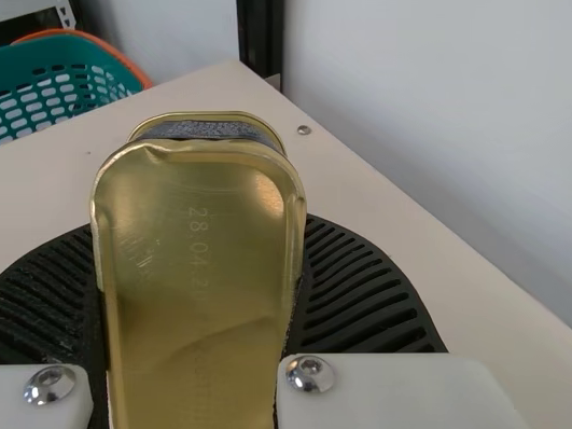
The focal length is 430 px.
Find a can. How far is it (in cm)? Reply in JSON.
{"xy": [200, 305], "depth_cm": 9.5}
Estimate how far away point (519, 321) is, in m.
0.293
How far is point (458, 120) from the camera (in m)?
0.360
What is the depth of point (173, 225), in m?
0.090
